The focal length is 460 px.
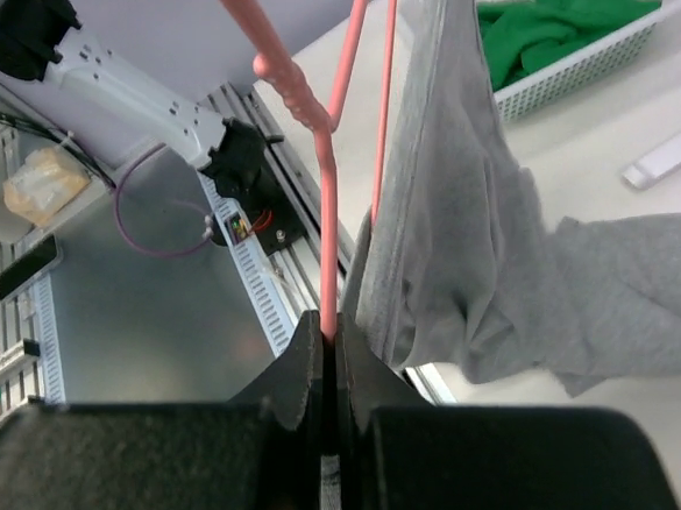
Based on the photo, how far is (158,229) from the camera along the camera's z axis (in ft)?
2.546

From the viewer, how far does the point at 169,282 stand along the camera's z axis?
28.25 inches

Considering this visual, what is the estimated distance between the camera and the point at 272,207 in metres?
0.695

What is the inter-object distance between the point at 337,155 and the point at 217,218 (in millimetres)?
218

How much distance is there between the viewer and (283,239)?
66.4 cm

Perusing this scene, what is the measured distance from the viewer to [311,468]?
51mm

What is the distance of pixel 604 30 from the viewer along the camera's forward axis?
545 mm

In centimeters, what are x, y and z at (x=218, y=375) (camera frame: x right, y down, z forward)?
(-16.7, 16.4, 61.7)

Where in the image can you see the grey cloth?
(460,242)

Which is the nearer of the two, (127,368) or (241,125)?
(241,125)

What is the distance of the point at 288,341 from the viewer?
1.964 ft

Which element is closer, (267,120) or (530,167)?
(530,167)

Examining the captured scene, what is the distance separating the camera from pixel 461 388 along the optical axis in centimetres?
50.1

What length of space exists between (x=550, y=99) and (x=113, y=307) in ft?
2.364

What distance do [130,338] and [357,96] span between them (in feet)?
1.723

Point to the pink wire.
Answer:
[327,184]

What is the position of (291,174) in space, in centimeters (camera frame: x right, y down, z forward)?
(-7.7, -12.8, 72.1)

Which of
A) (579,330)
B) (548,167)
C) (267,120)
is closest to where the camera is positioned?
(579,330)

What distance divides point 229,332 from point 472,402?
1.103ft
